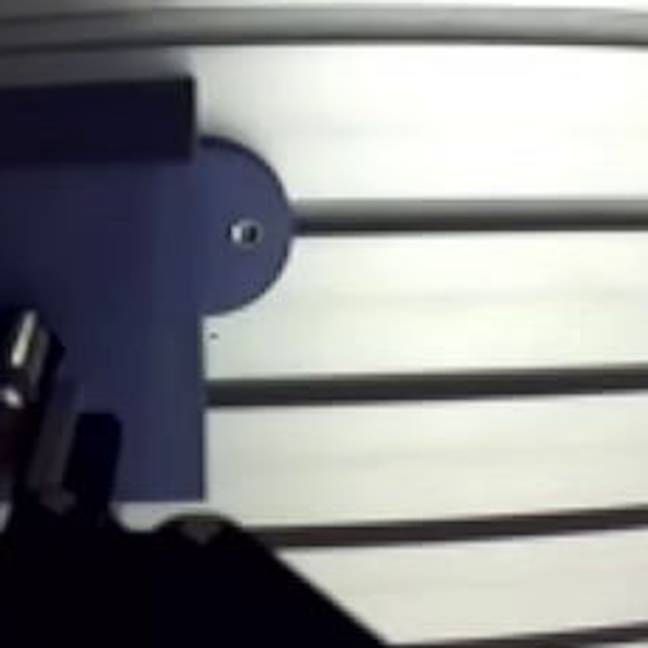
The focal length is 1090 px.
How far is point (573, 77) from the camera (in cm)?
25.4
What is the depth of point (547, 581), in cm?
32.3
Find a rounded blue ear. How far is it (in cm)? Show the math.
Position in the image: (246, 218)
Opposite edges: (243, 149), (248, 304)
Apparent size = √((248 − 243)² + (304 − 149)²) = 155 px
Physical size ≈ 3.9 cm
Depth = focal length × physical size ÷ apparent size = 1090 × 3.9 ÷ 155 = 27.4 cm
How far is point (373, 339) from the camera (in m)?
0.287
